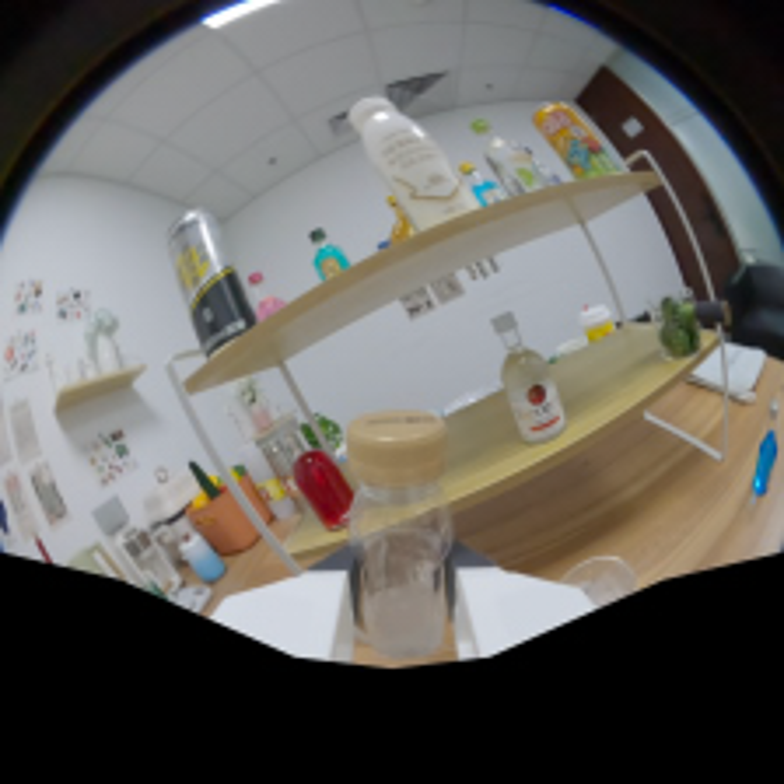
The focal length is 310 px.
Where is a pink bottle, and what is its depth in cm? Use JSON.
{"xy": [264, 306], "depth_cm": 31.8}
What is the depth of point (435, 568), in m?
0.101
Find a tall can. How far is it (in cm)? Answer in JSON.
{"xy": [215, 299], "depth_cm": 20.1}
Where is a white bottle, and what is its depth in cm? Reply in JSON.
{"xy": [421, 180], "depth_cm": 16.7}
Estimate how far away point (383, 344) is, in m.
2.034
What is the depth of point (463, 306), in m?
1.933
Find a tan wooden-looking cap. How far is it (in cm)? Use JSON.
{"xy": [386, 446], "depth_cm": 8.6}
